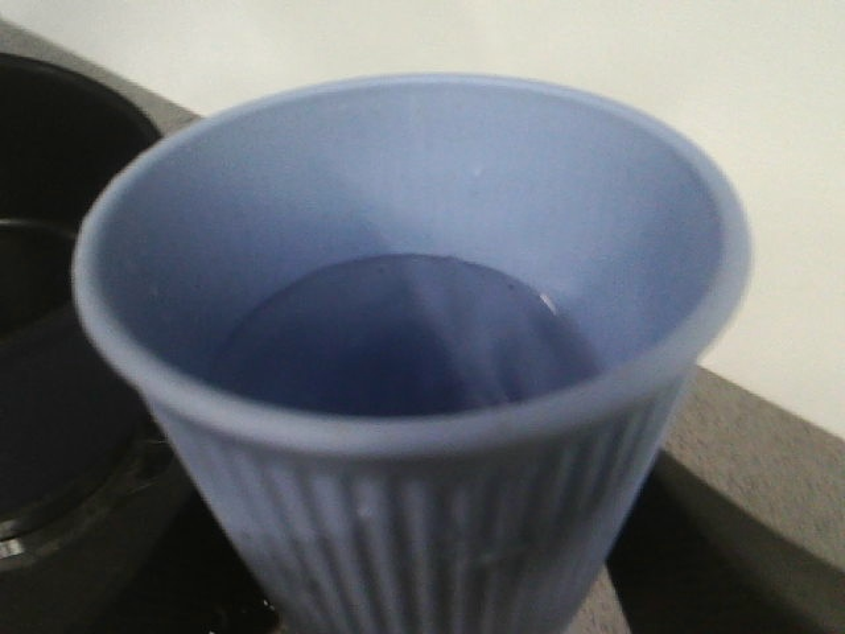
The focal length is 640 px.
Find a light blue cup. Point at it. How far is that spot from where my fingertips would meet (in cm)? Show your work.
Where the fingertips would meet: at (431, 478), depth ≈ 11.7 cm
Light blue cup: at (470, 522), depth ≈ 6.3 cm
Ahead = object depth − fingertip depth = 6.3 − 11.7 = -5.4 cm
Right of the fingertips ≈ 0.4 cm
Down from the fingertips ≈ -1.0 cm
Distance = √(ahead² + right² + down²) = √((-5.4)² + 0.4² + (-1.0)²) = 5.5 cm
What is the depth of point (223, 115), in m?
0.10
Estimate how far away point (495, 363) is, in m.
0.14
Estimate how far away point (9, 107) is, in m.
0.27
